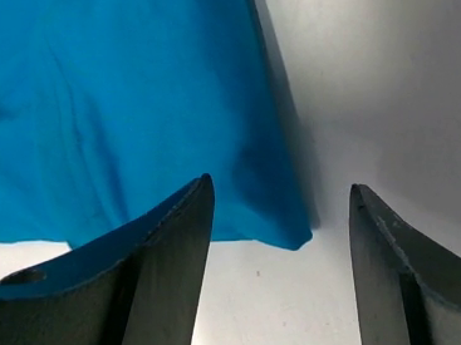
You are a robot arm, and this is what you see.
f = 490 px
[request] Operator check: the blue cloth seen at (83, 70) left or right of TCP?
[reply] Left.
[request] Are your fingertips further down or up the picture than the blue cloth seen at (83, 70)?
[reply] Down.
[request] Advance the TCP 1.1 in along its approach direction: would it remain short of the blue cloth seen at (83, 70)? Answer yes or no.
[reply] Yes.
